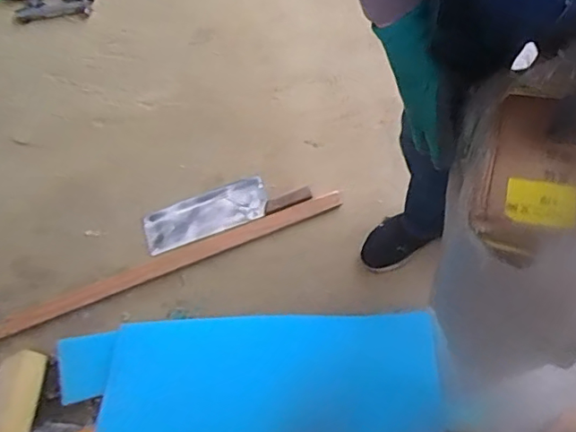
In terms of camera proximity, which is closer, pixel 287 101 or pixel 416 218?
pixel 416 218

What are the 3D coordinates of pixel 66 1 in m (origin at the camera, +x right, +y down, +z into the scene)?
(-0.571, -0.576, 1.493)

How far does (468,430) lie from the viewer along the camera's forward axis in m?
0.997

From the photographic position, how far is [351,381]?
107.0 cm

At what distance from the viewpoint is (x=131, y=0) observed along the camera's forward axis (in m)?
1.484

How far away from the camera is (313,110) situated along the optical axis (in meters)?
1.305

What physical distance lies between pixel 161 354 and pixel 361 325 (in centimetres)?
43.8

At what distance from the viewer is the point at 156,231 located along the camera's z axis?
131.9 cm

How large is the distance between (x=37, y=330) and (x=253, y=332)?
0.474 metres

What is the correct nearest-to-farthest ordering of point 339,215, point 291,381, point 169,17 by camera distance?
1. point 291,381
2. point 339,215
3. point 169,17

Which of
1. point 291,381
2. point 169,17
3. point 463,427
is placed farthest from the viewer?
point 169,17

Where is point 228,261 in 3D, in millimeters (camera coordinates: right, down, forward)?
(-127, 104, 1271)

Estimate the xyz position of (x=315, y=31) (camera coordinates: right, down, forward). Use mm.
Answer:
(78, -478, 1328)

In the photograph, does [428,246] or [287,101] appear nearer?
[428,246]

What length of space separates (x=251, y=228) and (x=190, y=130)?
306mm

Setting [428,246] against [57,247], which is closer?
[428,246]

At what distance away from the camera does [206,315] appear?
4.062ft

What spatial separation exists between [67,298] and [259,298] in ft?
1.452

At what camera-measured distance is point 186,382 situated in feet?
3.815

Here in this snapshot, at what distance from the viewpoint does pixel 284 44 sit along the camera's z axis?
1357 mm

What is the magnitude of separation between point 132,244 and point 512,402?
0.953 meters

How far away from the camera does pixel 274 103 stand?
132.0cm

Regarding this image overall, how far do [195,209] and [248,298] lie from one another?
257mm
